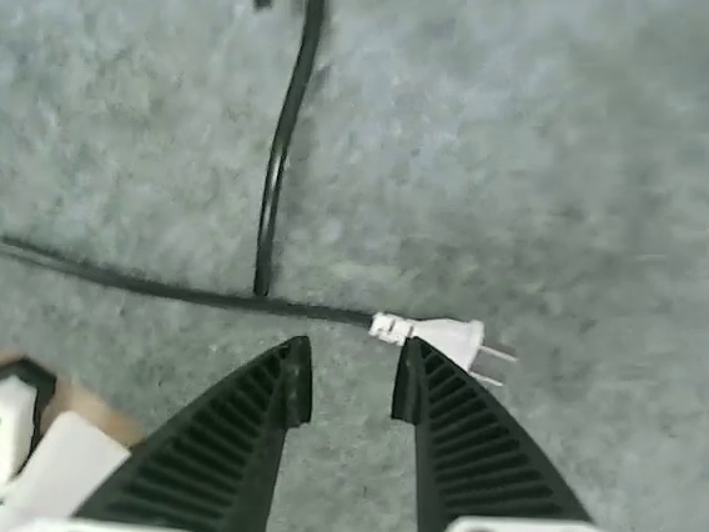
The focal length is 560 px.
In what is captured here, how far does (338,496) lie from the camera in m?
0.233

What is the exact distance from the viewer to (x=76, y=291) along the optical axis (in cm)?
19.1

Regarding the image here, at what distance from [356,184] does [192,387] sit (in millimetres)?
95

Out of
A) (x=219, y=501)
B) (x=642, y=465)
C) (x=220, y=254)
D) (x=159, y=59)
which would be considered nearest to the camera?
(x=219, y=501)

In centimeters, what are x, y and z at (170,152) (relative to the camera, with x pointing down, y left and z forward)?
(-3.6, 5.9, 18.2)

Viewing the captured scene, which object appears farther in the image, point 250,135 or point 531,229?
point 531,229

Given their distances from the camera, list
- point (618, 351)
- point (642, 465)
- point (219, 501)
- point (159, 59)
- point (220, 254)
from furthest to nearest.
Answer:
point (642, 465) > point (618, 351) > point (220, 254) > point (159, 59) > point (219, 501)

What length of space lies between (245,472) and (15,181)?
5.47 inches

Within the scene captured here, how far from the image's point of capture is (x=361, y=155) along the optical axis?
0.190m

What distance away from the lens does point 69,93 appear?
17.3 centimetres

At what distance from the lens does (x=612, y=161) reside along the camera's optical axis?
0.203 m

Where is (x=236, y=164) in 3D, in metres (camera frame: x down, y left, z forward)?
(-0.034, 0.039, 0.186)

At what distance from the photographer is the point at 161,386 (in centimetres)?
20.5

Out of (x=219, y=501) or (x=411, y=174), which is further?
(x=411, y=174)

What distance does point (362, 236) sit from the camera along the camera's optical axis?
0.652 ft

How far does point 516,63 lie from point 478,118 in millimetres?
21

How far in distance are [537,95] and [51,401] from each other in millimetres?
200

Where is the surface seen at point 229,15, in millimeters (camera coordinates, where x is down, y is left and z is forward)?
(-76, 38, 172)

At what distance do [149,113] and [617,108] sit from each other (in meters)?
0.158

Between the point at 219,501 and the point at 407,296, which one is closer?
the point at 219,501

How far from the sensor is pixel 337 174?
19.1 centimetres

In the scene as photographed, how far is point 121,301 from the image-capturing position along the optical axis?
0.194m

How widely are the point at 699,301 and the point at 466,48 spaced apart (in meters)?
0.140
